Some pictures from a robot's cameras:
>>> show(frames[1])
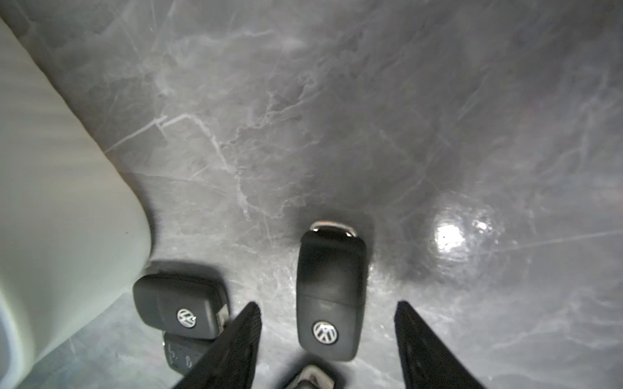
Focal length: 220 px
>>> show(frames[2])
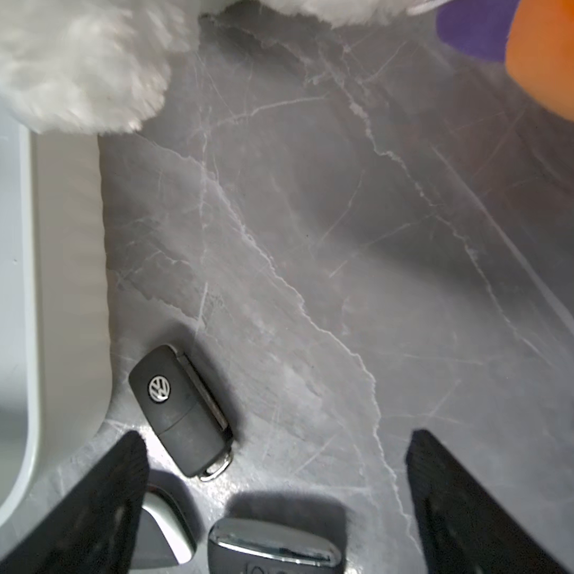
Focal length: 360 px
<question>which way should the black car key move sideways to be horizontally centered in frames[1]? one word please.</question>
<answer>Right</answer>
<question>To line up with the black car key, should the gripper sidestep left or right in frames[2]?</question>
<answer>Left</answer>
